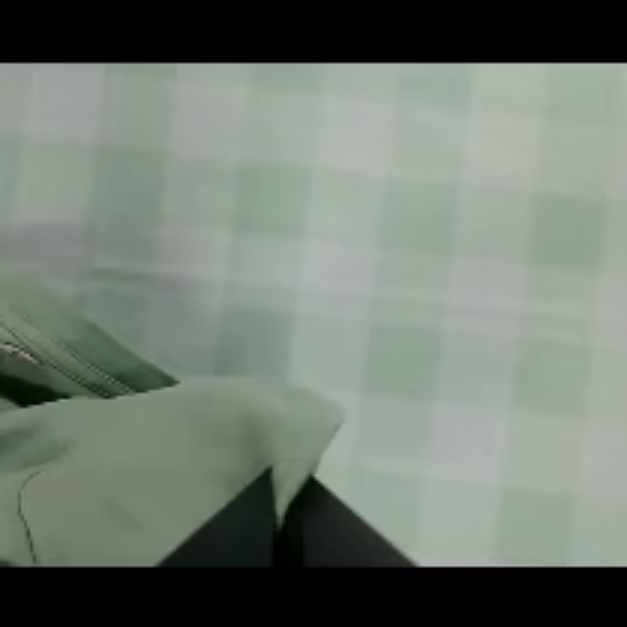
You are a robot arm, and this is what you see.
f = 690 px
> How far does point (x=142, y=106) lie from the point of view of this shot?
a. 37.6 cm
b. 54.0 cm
a. 37.6 cm
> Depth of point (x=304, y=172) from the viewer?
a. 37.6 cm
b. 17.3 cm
a. 37.6 cm
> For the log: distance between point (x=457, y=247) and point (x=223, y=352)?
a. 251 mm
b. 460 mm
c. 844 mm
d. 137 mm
d. 137 mm
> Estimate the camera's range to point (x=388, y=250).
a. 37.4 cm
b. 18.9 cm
a. 37.4 cm
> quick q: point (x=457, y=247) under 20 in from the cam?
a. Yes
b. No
a. Yes
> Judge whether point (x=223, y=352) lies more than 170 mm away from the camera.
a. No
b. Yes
b. Yes
